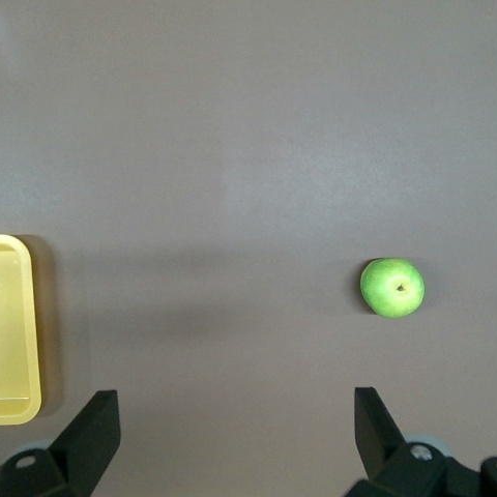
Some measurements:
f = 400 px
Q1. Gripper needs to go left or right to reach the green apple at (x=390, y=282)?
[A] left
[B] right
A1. [B]

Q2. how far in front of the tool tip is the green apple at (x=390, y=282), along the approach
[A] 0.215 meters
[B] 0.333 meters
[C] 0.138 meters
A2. [B]

